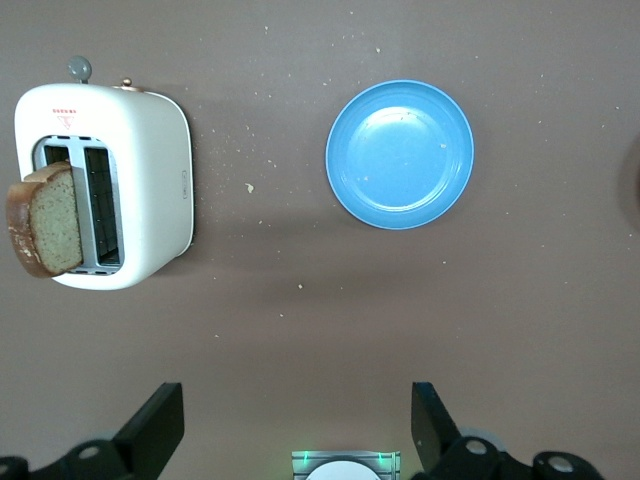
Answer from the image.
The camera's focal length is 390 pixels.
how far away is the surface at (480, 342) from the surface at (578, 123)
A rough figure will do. 35 centimetres
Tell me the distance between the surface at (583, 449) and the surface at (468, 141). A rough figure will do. 58 centimetres
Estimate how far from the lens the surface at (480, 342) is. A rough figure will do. 62 centimetres
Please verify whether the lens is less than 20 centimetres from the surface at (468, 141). no
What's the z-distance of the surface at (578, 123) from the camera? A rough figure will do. 53 centimetres
